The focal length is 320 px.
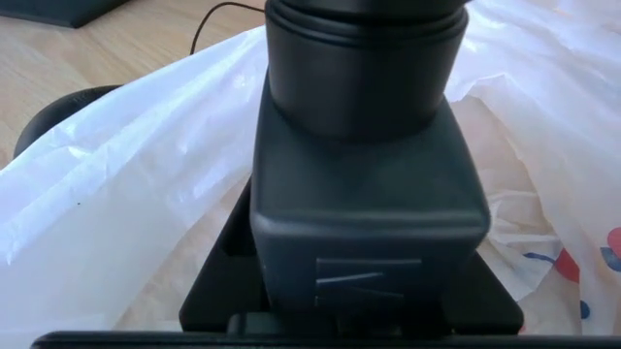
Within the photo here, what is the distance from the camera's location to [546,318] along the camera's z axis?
12.2 cm

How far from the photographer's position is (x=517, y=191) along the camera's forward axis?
146mm

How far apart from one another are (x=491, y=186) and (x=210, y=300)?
0.139 m

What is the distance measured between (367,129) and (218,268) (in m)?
0.047

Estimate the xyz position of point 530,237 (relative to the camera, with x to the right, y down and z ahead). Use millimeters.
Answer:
(96, 28, 139)

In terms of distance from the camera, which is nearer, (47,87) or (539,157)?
(539,157)

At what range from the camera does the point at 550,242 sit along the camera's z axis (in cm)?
13.6

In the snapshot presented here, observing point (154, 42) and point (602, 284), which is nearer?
point (602, 284)

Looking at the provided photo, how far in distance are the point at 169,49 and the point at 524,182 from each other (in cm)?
27.5

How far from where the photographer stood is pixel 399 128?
6.1 cm

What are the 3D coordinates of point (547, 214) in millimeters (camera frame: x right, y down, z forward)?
(105, 18, 139)

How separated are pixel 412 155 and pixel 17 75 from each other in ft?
1.011

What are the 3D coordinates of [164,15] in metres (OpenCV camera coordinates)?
(-0.147, -0.161, 0.316)

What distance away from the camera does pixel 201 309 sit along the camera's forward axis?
6.8cm

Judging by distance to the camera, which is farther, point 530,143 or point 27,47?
point 27,47

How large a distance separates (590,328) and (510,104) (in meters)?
0.093

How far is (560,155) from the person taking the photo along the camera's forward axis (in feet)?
0.437

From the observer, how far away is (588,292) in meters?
0.125

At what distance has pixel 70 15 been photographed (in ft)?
0.968

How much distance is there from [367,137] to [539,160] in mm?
119

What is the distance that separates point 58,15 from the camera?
292 millimetres
